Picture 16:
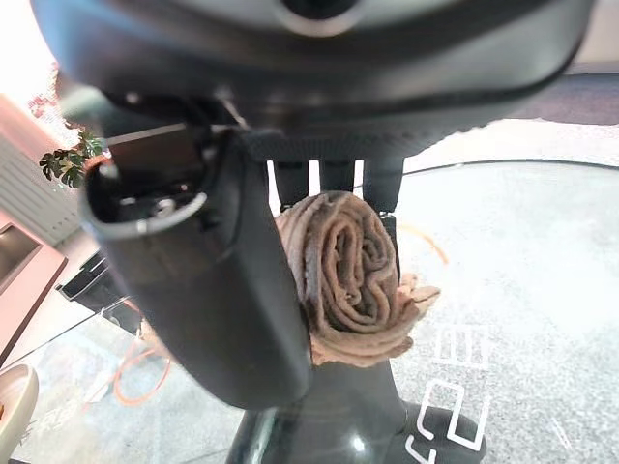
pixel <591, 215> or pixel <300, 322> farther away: Pixel <591, 215>
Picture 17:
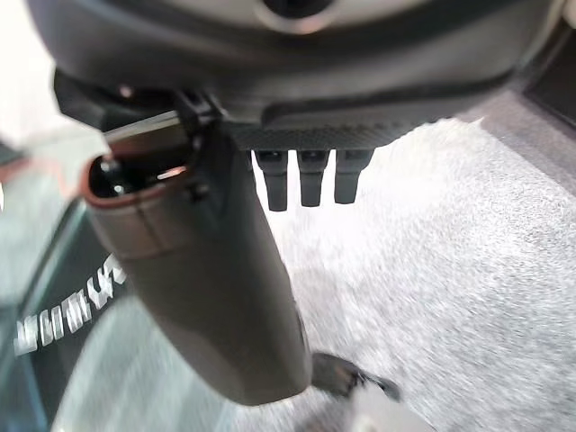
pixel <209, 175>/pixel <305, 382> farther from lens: Pixel <305, 382>
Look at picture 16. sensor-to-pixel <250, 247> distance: 6.7 centimeters
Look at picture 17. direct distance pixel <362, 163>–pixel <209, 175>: 6.6 centimeters
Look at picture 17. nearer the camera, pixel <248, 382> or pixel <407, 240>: Pixel <248, 382>
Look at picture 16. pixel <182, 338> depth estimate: 7.1 centimeters
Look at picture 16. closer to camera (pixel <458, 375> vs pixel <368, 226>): Pixel <368, 226>
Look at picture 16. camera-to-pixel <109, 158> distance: 6.4 centimeters
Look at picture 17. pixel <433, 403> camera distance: 48.5 centimeters
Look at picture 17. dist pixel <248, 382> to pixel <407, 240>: 58.2 centimeters
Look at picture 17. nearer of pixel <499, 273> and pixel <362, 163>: Pixel <362, 163>
